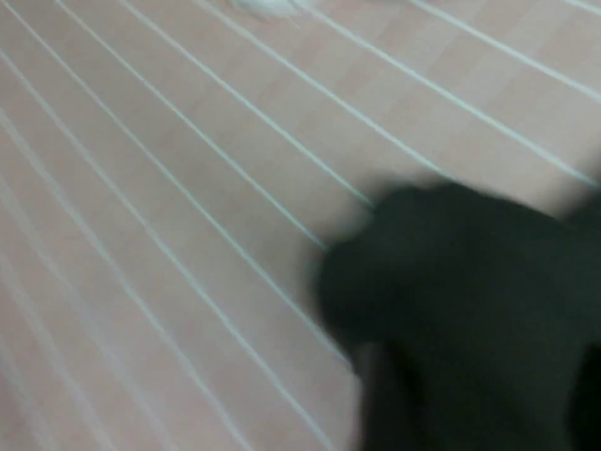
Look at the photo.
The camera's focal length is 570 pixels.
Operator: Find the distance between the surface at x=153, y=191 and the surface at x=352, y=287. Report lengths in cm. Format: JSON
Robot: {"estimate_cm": 17.9}
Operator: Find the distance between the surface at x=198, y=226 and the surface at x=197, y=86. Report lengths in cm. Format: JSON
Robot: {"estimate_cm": 11.5}
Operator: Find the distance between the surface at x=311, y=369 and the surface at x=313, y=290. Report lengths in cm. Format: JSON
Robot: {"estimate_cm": 4.7}
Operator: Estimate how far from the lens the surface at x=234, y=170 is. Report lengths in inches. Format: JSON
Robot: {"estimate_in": 15.6}
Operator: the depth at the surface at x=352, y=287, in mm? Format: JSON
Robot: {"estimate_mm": 334}
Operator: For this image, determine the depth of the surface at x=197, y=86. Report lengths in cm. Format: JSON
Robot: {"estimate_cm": 43.7}
